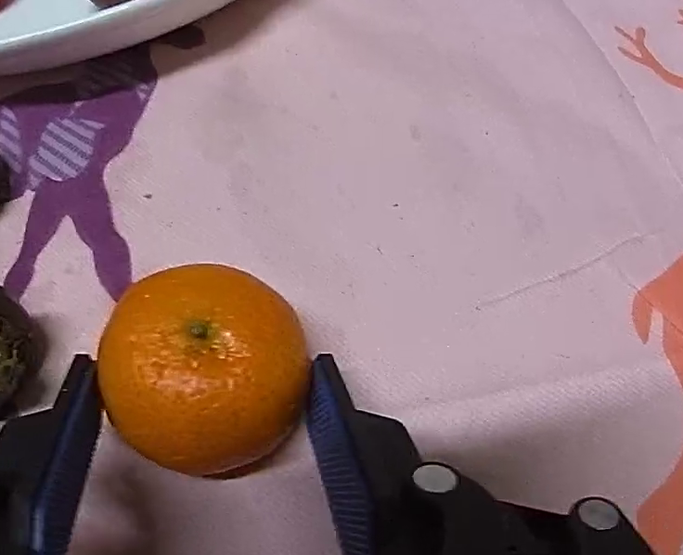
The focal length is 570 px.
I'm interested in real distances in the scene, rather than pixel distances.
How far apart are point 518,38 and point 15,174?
0.630ft

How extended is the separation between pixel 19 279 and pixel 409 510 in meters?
0.131

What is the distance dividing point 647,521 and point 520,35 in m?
0.169

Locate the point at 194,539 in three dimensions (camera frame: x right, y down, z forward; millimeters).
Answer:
(-29, 58, 114)

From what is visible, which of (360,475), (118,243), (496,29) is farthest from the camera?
(496,29)

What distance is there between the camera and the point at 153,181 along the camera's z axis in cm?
16.8

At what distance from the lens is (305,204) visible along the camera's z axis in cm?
16.2

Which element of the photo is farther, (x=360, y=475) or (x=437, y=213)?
(x=437, y=213)

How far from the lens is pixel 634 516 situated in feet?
0.368

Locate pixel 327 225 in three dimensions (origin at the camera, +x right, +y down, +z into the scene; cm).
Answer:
(-0.4, -1.4, 15.8)

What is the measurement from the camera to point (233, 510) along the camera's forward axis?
118 mm

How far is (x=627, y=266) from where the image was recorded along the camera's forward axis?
0.147 meters

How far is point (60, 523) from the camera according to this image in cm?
7.5

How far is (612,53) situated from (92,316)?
205 mm

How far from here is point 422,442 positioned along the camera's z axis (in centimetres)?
12.5

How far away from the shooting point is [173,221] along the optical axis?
0.527ft

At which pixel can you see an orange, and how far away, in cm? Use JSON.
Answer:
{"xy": [202, 368], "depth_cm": 10.4}

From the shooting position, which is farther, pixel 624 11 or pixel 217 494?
pixel 624 11
